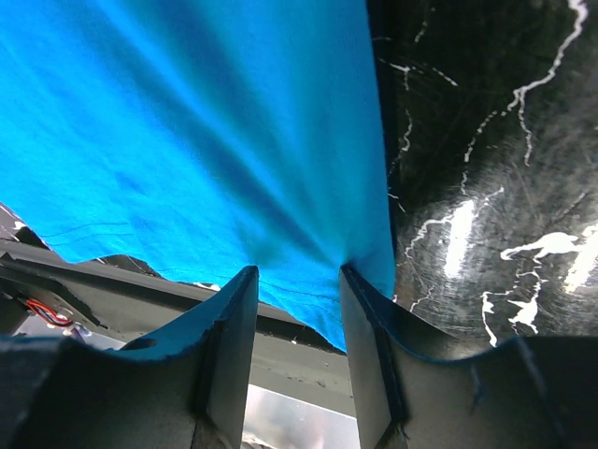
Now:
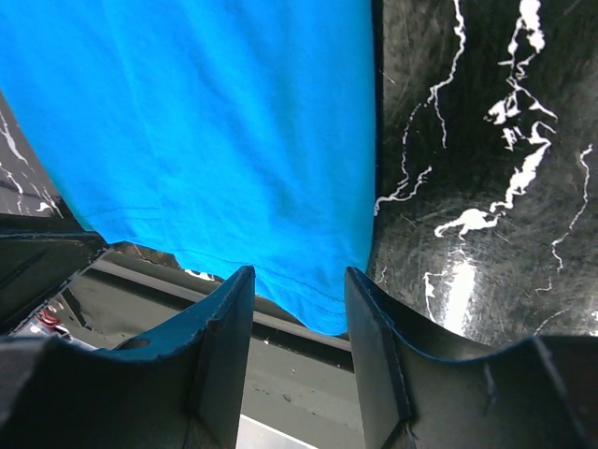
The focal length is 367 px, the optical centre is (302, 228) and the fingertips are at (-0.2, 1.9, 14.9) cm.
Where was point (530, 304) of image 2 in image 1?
out of view
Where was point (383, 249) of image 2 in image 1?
[431, 269]
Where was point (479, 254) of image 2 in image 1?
[559, 277]
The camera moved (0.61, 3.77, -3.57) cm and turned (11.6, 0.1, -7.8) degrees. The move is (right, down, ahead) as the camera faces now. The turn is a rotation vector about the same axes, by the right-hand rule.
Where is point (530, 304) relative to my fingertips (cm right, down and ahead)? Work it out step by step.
Same point in image 1: out of view, so can't triangulate
Depth ≈ 14.4 cm
Right of the camera = (x − centre x) × depth / focal length = (530 − 302) × 14.4 / 367 = 8.9 cm
Down from the camera = (y − centre y) × depth / focal length = (304 − 228) × 14.4 / 367 = 3.0 cm
From the fingertips = (right, down, depth) − fingertips = (8.9, 3.0, 14.4) − (-0.2, 1.9, 14.9) = (9.1, 1.1, -0.5) cm
If I closed now, would that point be between the fingertips? no
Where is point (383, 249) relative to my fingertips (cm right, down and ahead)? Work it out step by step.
Same point in image 1: (431, 269)
Lens distortion: small
With the camera's turn undone = (431, 269) rotated by (-11.6, -0.1, 7.8) degrees = (424, 365)
Parallax in y = 365 − 249 = 116 px
Pixels from centre = 365 − 228 = 137 px
Depth = (focal length × move down − pixels from centre × move ahead) / parallax = (367 × 3.77 − 137 × (-3.57)) / 116 = (1383.59 − (-489.09)) / 116 = 1872.68 / 116 = 16.1 cm
Right of the camera = (x − centre x) × depth / focal length = (383 − 302) × 16.1 / 367 = 3.6 cm
Down from the camera = (y − centre y) × depth / focal length = (249 − 228) × 16.1 / 367 = 0.9 cm
From the fingertips = (right, down, depth) − fingertips = (3.6, 0.9, 16.1) − (-0.2, 1.9, 14.9) = (3.8, -1.0, 1.2) cm
If I closed now, would that point be between the fingertips? no
